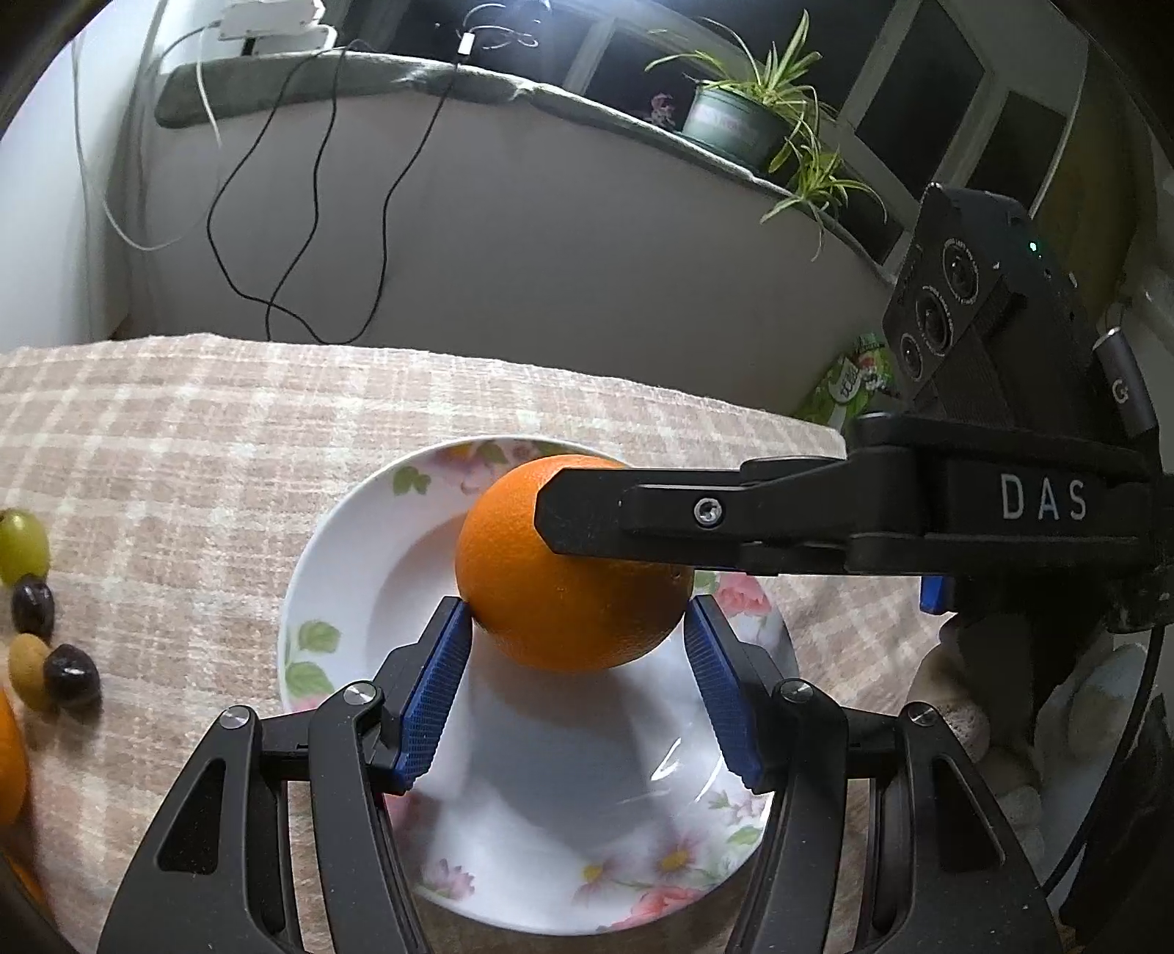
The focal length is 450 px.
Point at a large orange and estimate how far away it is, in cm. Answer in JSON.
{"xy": [558, 586], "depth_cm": 10.2}
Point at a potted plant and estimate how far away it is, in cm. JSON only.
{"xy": [741, 125], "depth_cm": 43.7}
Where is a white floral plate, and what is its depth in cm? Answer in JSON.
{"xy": [345, 557], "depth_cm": 12.7}
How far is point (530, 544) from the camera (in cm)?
10.5
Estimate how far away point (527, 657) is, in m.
0.112
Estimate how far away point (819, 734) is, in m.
0.061
